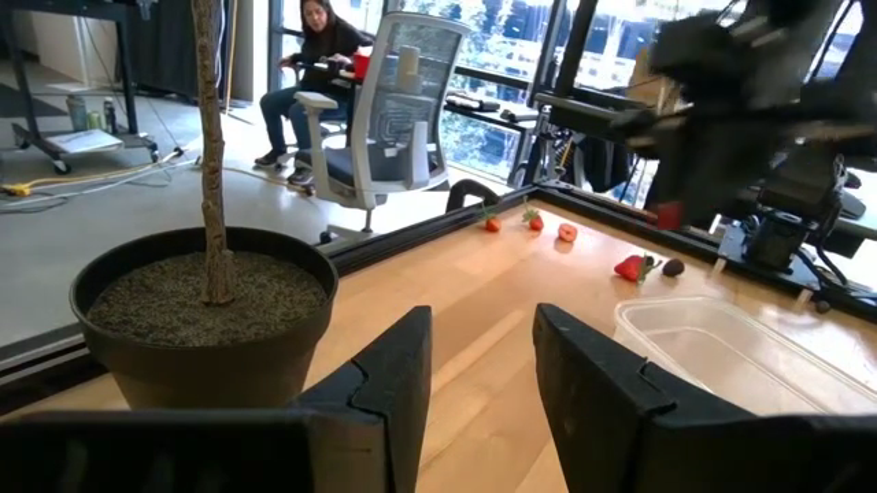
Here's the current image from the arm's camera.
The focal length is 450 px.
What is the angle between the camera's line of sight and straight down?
64°
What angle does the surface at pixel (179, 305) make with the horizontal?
0°
